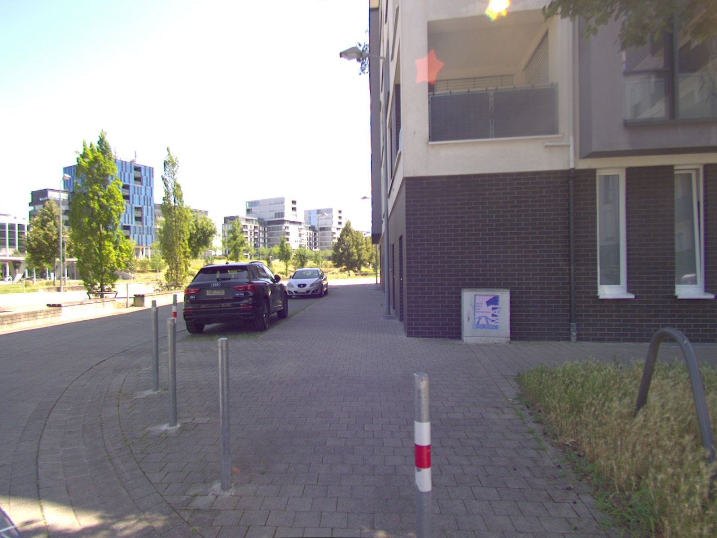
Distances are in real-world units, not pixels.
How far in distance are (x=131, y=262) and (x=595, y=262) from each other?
17239mm

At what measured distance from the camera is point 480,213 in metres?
8.45

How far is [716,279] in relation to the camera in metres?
8.07

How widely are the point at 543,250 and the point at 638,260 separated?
155 cm

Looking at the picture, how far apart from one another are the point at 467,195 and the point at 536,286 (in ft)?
6.66

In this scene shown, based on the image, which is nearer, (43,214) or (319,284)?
(319,284)

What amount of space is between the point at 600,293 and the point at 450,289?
257 cm

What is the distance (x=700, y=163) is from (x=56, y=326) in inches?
618

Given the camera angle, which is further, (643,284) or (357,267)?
(357,267)

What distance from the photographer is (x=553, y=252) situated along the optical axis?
8.31 m

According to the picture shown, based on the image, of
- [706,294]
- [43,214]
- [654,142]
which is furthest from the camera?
[43,214]

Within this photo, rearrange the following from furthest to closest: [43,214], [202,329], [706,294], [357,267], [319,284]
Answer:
[357,267] → [43,214] → [319,284] → [202,329] → [706,294]

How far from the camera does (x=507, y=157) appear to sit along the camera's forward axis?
8.38 meters

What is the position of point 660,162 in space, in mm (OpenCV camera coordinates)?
(5179, -1787, 8130)

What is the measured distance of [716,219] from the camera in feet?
26.5

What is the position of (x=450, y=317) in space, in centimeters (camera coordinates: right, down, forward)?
(170, 87, 853)

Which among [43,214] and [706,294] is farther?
[43,214]

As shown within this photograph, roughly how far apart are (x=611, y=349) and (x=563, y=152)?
11.1 feet

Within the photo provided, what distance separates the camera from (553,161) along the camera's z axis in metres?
8.26

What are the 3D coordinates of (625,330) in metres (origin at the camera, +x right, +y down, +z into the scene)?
(4.65, 1.05, 8.20)

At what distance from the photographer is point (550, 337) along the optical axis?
830cm

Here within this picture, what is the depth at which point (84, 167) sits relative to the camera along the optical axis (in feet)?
55.9

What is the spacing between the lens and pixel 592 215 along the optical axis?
8.24 metres
